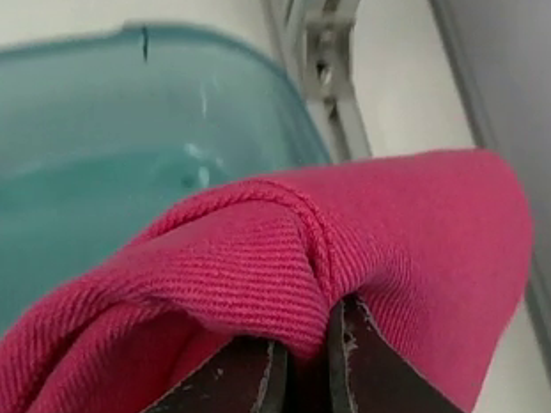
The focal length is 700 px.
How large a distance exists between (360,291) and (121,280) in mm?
43

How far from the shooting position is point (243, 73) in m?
0.417

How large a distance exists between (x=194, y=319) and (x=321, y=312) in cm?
2.1

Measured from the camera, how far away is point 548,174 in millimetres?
497

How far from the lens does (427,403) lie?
0.080 meters

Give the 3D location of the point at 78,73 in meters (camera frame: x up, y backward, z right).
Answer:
(0.076, -0.405, -0.112)

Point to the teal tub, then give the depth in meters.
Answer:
(29, 188), 0.439 meters

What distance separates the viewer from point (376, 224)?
0.428ft

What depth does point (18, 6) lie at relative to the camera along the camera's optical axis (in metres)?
0.505

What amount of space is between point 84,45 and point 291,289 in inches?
12.66

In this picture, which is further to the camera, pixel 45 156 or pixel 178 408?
pixel 45 156

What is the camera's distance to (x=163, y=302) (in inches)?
4.21

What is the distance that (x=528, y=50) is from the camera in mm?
513

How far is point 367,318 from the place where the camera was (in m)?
0.113

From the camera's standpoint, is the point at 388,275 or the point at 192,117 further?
the point at 192,117

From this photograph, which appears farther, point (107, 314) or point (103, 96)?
point (103, 96)

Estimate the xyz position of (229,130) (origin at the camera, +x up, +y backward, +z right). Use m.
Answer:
(0.048, -0.440, -0.028)

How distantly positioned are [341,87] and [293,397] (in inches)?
15.62

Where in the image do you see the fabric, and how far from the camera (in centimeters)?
(294, 257), 11.2 centimeters
